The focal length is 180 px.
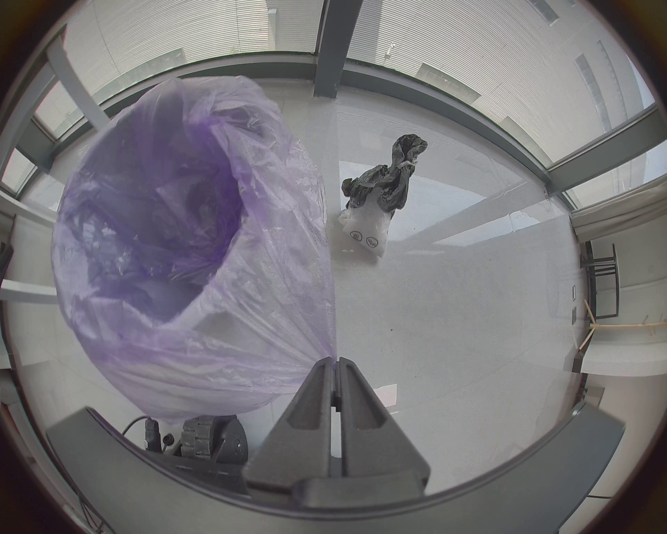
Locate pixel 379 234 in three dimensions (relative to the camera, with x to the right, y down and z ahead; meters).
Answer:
(0.081, -0.057, 0.304)

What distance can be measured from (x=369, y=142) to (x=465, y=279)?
0.415 m

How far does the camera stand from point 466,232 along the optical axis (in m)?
0.406

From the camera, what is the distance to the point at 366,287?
13.27 inches

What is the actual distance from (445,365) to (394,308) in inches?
8.01

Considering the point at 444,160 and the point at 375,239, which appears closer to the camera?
the point at 375,239

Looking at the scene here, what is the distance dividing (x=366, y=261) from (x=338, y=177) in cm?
19.1

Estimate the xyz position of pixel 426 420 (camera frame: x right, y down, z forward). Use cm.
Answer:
(22.7, 36.8, 31.5)

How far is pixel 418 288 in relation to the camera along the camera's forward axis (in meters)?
0.356

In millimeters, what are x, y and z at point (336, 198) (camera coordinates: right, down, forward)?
(9, -140, 357)

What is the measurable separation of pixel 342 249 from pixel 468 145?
2.104 feet

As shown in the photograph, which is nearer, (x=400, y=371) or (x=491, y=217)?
(x=400, y=371)

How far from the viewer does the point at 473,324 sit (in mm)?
371

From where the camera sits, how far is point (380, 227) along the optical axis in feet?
0.975

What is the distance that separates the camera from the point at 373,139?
15.52 inches

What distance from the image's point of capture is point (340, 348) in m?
0.313

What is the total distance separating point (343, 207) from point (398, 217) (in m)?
0.125

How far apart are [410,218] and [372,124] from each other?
11.14 inches

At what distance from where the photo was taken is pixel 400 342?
13.08 inches

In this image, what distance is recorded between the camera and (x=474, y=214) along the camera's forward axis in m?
0.423
